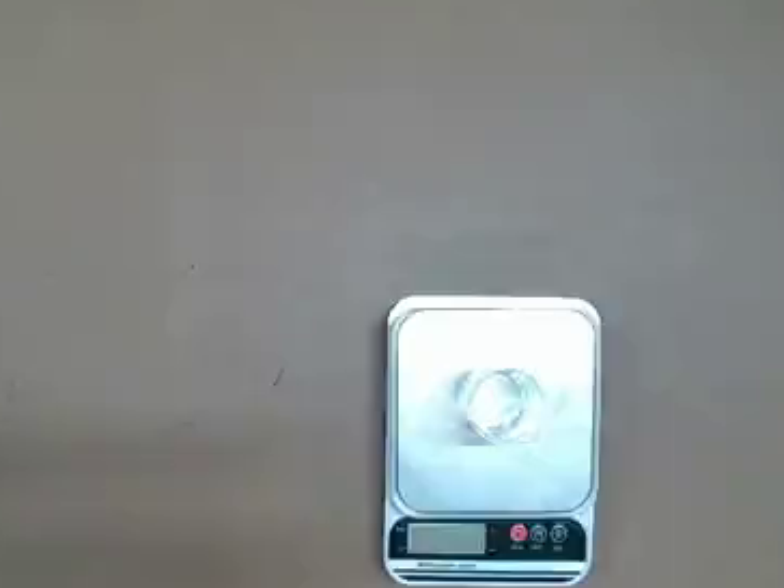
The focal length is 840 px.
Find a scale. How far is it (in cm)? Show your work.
Pixel: (492, 412)
Endpoints: (490, 583), (494, 297)
Apparent span = √((494 − 490)² + (583 − 297)²) = 286 px
Real span ≈ 20.1 cm
Depth = focal length × real span / apparent span = 840 × 20.1 / 286 = 59.0 cm
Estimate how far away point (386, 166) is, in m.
0.58
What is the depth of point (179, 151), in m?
0.58
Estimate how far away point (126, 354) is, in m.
0.60
